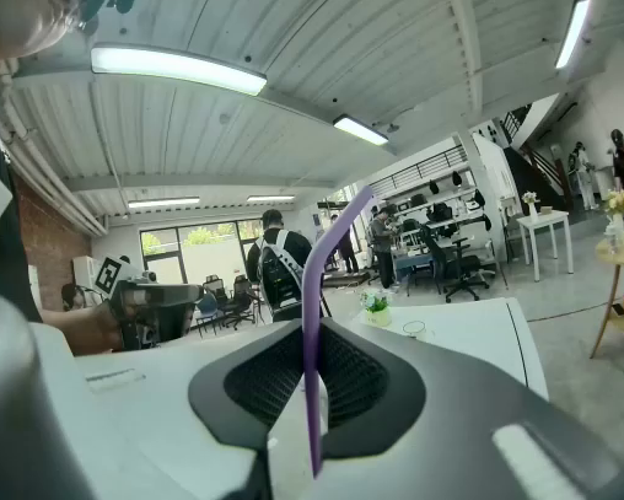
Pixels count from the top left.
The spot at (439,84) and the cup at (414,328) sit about 3.0 meters from each other.
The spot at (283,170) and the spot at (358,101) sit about 2.0 meters from each other.
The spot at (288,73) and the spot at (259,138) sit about 1.1 meters from each other.
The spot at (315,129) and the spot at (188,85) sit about 1.8 meters from each other.
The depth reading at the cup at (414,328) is 0.6 meters.
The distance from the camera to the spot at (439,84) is 1.6 meters.
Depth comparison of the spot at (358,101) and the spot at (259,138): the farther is the spot at (259,138).
